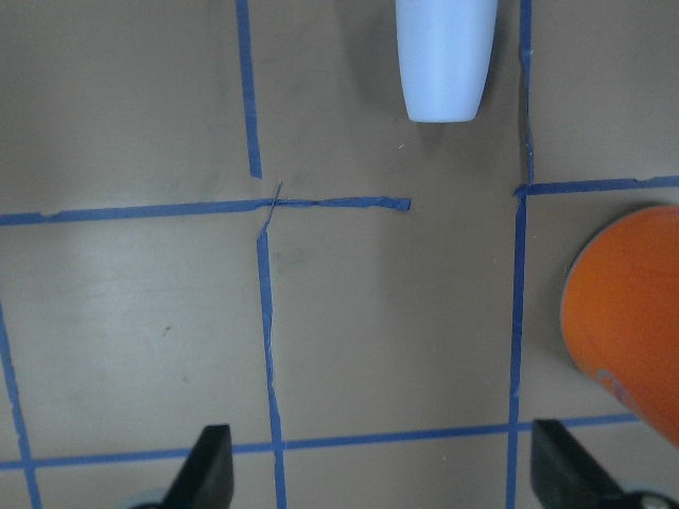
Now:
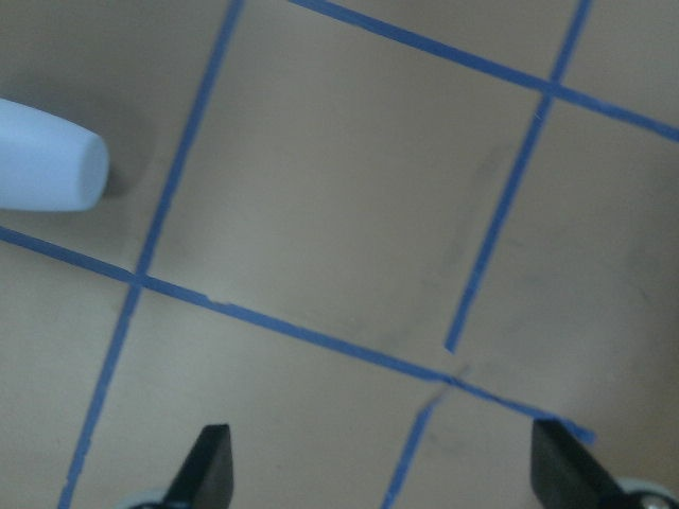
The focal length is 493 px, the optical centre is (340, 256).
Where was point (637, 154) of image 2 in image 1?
out of view
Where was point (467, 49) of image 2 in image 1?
out of view
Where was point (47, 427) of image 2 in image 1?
[4, 385]
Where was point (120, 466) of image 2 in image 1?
[78, 399]
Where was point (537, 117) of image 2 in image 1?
out of view
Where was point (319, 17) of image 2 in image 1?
out of view
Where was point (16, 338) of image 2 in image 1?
out of view
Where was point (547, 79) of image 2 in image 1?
out of view
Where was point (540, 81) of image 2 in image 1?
out of view
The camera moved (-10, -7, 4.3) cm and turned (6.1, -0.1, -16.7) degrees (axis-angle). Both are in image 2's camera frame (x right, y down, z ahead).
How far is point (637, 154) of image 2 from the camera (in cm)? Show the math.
In image 1: out of view, so can't triangulate
Estimated depth ≈ 38.6 cm
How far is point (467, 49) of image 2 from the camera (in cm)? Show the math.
In image 1: out of view, so can't triangulate
Estimated depth ≈ 37.6 cm
